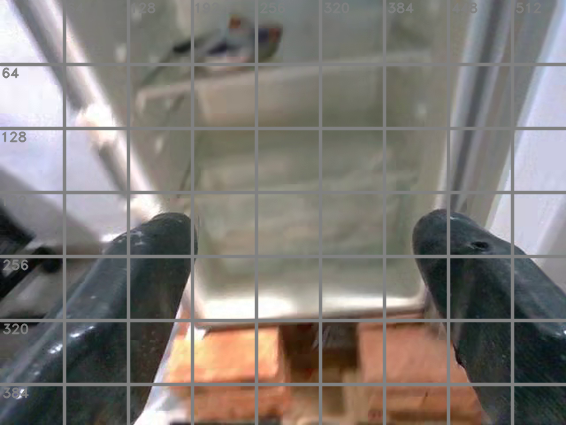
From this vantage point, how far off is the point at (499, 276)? 6.7 centimetres
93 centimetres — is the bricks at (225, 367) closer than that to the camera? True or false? true
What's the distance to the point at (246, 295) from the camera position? 70.9 centimetres
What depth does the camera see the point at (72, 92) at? 40.2 centimetres
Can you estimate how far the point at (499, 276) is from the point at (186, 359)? 69.1 centimetres
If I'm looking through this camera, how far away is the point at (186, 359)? 66.7 centimetres
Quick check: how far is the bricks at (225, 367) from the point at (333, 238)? 30.4 centimetres
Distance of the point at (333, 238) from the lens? 68.2 centimetres
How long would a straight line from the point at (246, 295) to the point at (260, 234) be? 12.8 centimetres
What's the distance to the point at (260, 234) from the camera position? 67.7 centimetres
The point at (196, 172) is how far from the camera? 68.2 centimetres
